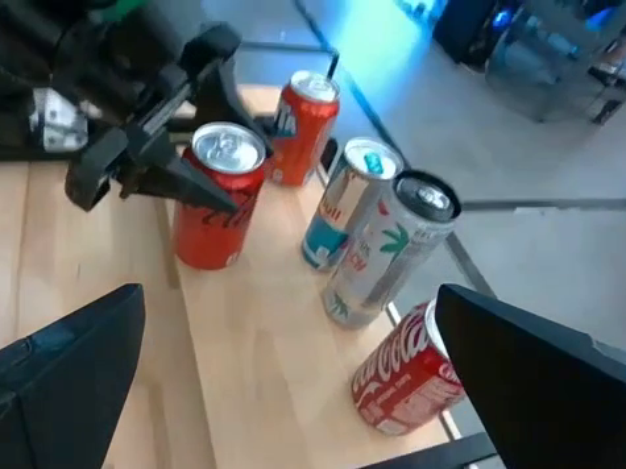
Is the width of the silver can at [414, 215] above 90 mm?
Nope
Could you work out the distance between the red cola can at [227, 152] and the silver can at [414, 215] in mm? No need to be exact.
141 mm
